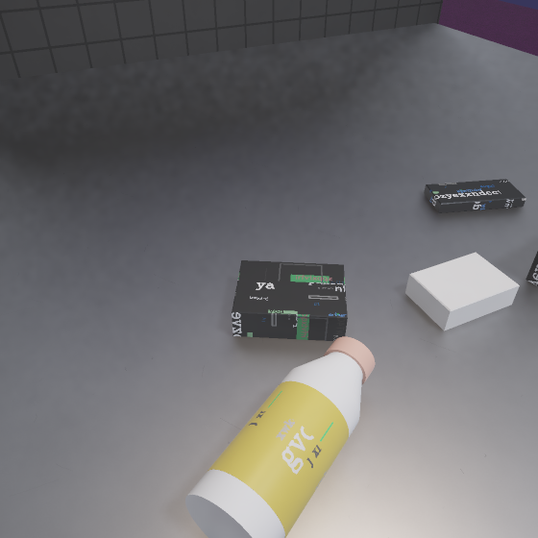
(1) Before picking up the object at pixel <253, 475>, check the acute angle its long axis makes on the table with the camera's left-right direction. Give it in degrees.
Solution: 55
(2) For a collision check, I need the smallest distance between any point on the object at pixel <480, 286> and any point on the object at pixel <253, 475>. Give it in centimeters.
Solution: 8
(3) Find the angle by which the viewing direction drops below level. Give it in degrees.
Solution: 39
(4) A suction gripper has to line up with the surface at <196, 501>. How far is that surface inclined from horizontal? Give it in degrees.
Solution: 90
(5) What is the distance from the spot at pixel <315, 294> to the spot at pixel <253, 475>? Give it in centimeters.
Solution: 16
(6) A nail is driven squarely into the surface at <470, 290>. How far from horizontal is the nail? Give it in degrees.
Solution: 90
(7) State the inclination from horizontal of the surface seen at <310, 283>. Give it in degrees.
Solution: 0
